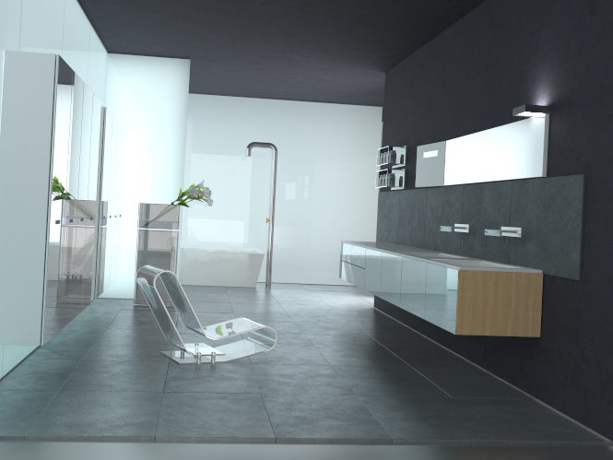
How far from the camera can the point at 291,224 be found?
55.3 feet

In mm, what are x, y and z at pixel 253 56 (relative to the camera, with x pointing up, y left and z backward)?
(2620, 794, -12293)

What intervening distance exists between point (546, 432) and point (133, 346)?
14.5ft

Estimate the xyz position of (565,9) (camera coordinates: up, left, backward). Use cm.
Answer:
(180, -211, -659)

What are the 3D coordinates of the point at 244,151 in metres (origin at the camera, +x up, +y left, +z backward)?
(1.60, 1.26, -16.69)

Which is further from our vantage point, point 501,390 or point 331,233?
point 331,233

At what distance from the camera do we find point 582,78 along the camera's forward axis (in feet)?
20.5

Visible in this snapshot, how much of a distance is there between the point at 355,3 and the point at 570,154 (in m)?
3.47

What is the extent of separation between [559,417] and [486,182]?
2.71 m

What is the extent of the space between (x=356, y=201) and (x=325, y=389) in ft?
34.1

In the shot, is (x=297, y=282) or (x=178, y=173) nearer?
(x=178, y=173)

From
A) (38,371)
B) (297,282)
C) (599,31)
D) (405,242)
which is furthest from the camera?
(297,282)

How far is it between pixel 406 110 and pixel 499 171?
4043mm

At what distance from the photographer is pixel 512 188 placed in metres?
7.50

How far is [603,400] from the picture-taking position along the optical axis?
574 cm

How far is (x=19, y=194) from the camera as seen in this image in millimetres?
6190

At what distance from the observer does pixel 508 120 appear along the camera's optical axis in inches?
305

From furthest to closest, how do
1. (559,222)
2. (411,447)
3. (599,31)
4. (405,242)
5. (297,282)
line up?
(297,282)
(405,242)
(559,222)
(599,31)
(411,447)

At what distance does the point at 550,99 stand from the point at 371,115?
10312mm

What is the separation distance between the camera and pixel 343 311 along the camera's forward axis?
1250 centimetres

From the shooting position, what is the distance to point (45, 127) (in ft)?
20.3

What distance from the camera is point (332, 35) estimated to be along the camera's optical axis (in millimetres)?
10548
